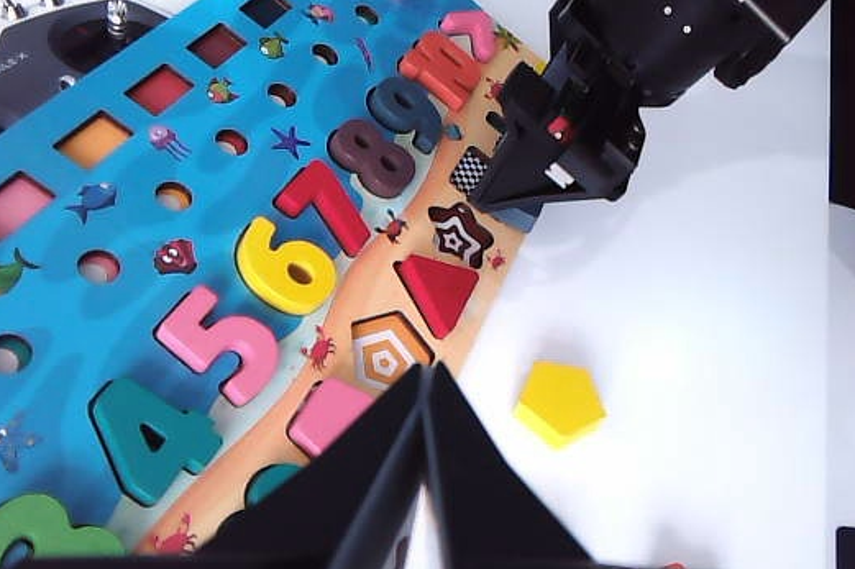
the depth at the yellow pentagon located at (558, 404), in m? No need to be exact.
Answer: approx. 0.31 m
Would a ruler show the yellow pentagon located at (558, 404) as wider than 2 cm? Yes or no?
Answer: yes
